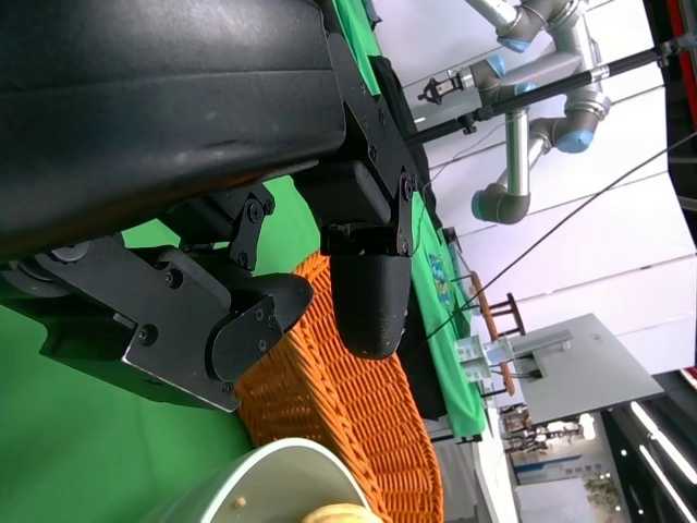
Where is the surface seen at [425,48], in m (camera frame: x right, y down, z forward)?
(0.287, -0.883, 1.747)

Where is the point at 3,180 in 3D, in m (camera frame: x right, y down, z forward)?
(-0.039, -0.009, 0.046)

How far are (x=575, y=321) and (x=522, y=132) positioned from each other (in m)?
0.731

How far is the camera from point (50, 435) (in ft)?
0.609

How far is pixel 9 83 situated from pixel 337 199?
0.262ft

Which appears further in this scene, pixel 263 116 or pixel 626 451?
pixel 626 451

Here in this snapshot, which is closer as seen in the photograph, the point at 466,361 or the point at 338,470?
the point at 338,470

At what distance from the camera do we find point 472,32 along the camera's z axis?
1.696 m

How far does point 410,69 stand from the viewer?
1785 mm

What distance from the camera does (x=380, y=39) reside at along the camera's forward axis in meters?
1.758

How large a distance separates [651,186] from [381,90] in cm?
143.0

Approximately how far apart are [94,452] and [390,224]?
0.184 metres

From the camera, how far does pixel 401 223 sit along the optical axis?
0.131 m

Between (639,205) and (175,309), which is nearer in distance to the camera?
(175,309)

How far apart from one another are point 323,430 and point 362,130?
8.32 inches

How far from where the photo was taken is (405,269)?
0.135 metres

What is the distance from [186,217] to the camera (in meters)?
0.130

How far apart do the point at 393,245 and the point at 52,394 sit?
176 millimetres

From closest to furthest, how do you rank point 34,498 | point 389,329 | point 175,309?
point 175,309 → point 389,329 → point 34,498

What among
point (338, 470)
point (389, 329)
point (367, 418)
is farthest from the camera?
point (367, 418)

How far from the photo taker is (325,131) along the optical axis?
0.089m

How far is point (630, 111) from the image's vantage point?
1740mm

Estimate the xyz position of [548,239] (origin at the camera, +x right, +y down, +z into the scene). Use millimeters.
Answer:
(893, -107, 1965)
